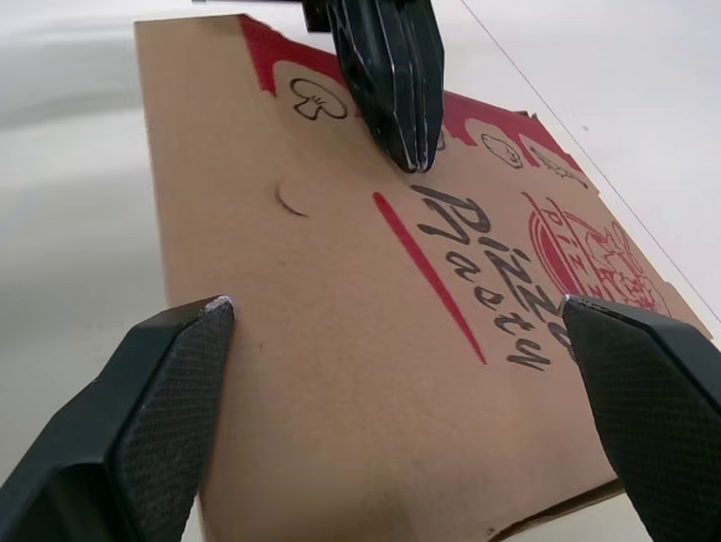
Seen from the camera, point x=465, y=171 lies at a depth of 18.9 cm.
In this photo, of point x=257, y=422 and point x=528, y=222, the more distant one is point x=528, y=222.
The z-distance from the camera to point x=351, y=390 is 10.3 cm.
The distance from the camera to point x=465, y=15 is 42.9 cm.
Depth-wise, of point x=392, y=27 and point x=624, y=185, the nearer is point x=392, y=27.
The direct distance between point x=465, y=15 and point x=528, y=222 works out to 31.8 cm.
